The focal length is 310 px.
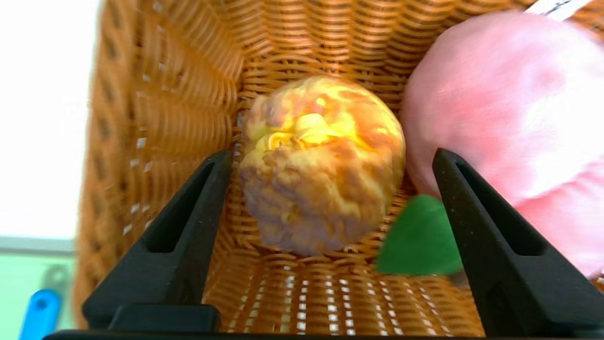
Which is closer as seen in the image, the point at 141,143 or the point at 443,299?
the point at 141,143

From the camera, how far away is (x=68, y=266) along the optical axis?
0.18 m

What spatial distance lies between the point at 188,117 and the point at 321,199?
0.242 ft

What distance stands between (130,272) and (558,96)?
0.15m

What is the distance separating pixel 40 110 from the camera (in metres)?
0.19

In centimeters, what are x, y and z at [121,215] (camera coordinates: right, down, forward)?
(-6.5, 1.5, 10.8)

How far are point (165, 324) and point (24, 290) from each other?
0.19 meters

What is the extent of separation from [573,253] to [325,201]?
0.310 feet

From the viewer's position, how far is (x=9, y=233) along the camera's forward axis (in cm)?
18.2

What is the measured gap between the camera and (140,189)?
0.380 ft

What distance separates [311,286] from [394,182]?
74mm

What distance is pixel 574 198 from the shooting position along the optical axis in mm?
114

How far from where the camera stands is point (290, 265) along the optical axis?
0.17 m

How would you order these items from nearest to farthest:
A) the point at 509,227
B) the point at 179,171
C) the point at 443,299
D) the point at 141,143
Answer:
the point at 509,227 < the point at 141,143 < the point at 179,171 < the point at 443,299

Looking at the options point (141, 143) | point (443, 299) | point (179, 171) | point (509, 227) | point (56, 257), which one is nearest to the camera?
point (509, 227)

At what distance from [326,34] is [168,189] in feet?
0.38

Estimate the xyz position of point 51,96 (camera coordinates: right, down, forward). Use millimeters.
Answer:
(-160, -49, 192)

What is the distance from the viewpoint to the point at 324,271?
17.2cm

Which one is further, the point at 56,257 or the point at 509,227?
the point at 56,257

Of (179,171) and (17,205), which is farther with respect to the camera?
(17,205)

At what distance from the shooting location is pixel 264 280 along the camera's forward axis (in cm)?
16.3

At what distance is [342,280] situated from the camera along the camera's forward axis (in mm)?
170

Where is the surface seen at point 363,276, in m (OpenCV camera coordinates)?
(0.033, 0.057, 0.173)
